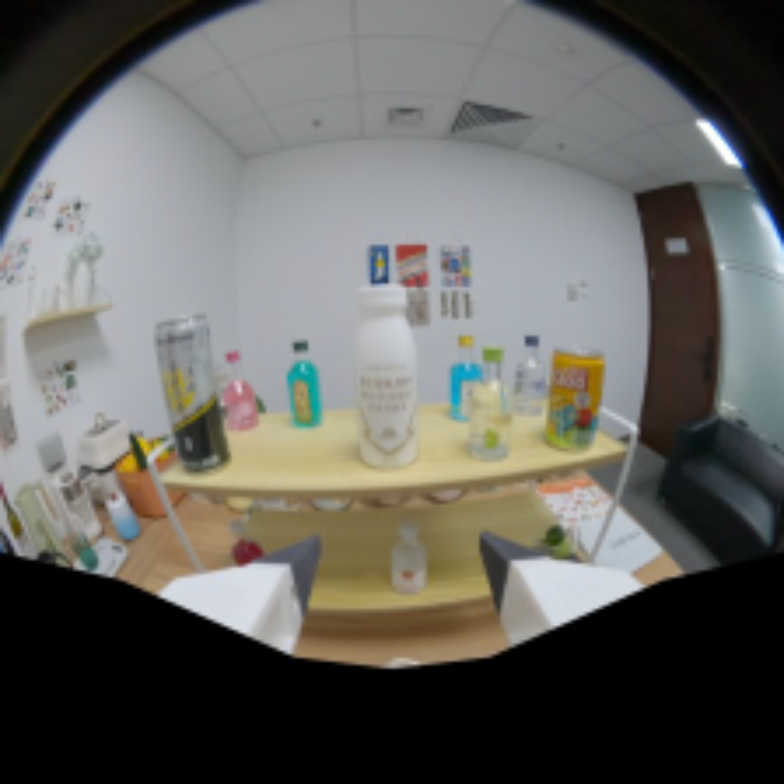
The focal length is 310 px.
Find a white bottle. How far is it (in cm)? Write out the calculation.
Pixel: (386, 400)
Edge pixels: (388, 285), (388, 467)
Size in the image = 467 - 285 = 182 px
Physical size ≈ 14.7 cm
Depth = focal length · physical size / size in the image = 310 · 14.7 / 182 = 25.0 cm
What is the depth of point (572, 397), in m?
0.24
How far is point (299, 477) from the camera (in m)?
0.24
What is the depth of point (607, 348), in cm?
213.9
